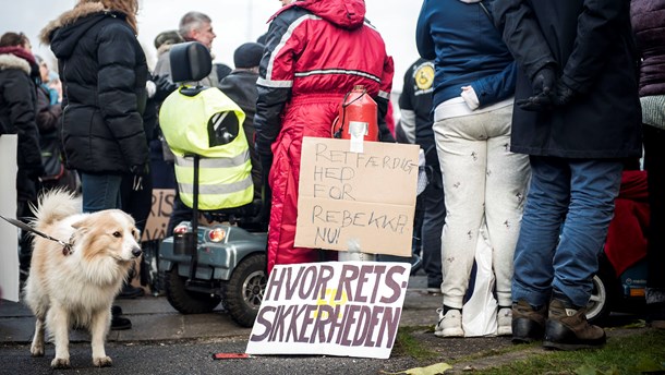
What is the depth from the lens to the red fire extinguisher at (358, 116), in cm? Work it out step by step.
Opposite edges: (357, 85), (357, 138)
True size across the line of sight ≈ 28.6 cm
Size in the image = 138 − 85 = 53 px
Focal length ≈ 1020 px
Depth = focal length × true size ÷ size in the image = 1020 × 28.6 ÷ 53 = 550.4 cm
